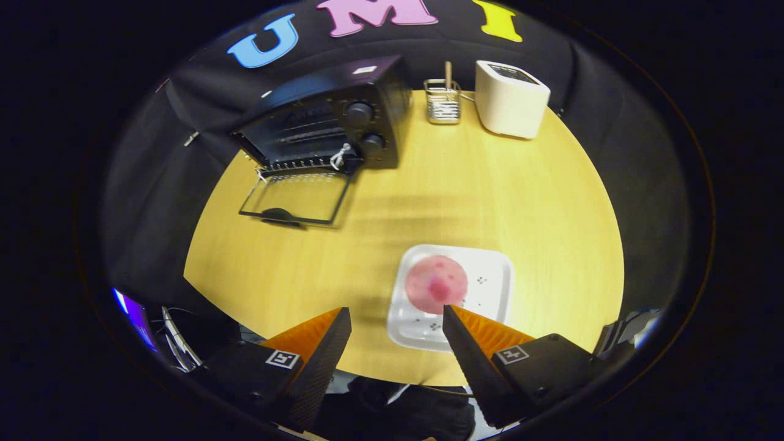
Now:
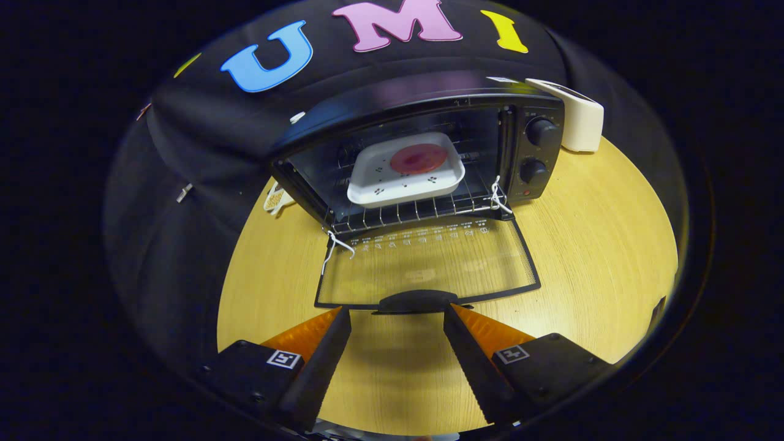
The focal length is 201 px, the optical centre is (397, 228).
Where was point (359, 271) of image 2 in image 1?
[272, 198]
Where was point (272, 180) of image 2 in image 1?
hidden
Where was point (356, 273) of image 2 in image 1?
[270, 199]
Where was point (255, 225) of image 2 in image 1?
[237, 164]
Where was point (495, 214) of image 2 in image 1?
[345, 170]
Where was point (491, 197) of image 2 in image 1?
[334, 158]
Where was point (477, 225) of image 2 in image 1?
[341, 177]
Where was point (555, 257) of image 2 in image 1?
[382, 212]
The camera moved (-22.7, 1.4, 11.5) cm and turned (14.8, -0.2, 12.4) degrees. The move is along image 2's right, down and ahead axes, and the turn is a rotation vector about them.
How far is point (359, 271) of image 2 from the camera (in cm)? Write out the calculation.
In image 1: (272, 198)
Lens distortion: too large to triangulate
Depth by eye ≈ 27.4 cm
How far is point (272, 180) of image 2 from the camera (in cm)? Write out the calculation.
In image 1: hidden, so can't triangulate
Depth by eye ≈ 54.7 cm
